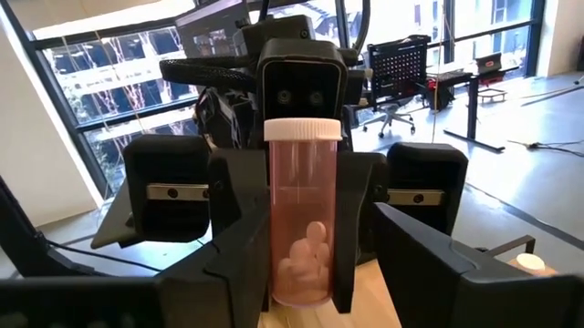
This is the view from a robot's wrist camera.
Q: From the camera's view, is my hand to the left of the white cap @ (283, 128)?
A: no
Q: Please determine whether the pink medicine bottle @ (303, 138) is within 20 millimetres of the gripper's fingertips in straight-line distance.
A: no
